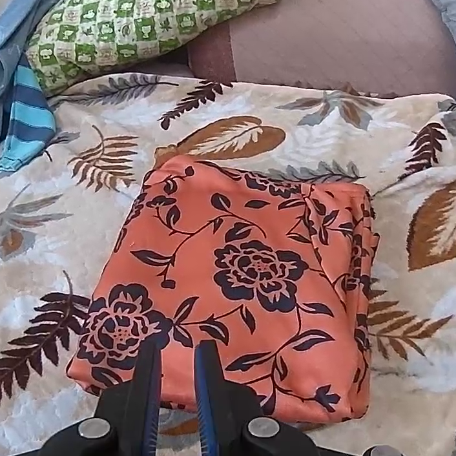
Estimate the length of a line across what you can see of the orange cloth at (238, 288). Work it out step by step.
True span ≈ 23.0 cm
Edge pixels: (102, 270), (369, 307)
Span in pixels = √((369 − 102)² + (307 − 270)²) = 270 px
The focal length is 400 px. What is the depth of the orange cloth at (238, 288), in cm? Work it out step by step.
Depth = focal length × true span ÷ span in pixels = 400 × 23.0 ÷ 270 = 34.1 cm
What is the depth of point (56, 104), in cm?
70.2
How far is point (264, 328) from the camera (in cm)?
29.5
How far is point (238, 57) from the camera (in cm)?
68.7
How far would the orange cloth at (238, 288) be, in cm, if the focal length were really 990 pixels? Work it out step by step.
Depth = focal length × true span ÷ span in pixels = 990 × 23.0 ÷ 270 = 84.3 cm
